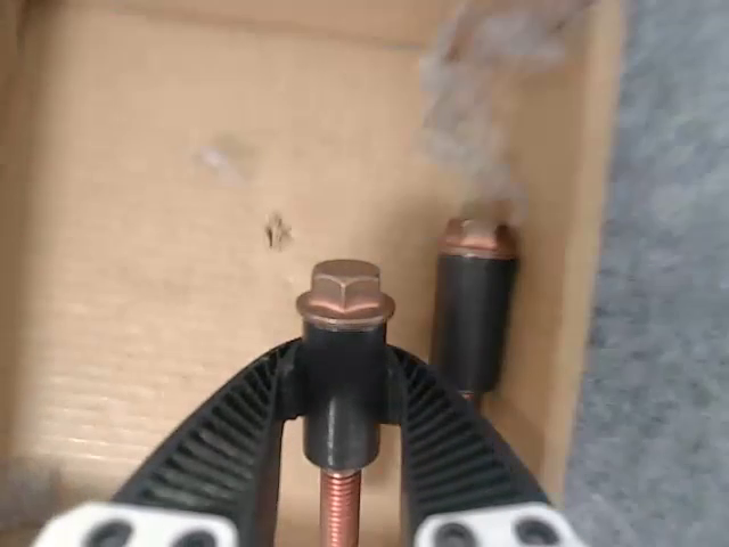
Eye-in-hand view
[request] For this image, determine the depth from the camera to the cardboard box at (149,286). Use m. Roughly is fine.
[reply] Roughly 0.16 metres.
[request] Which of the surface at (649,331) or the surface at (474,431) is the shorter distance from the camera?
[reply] The surface at (474,431).
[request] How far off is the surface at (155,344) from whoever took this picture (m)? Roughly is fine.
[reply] Roughly 0.16 metres.
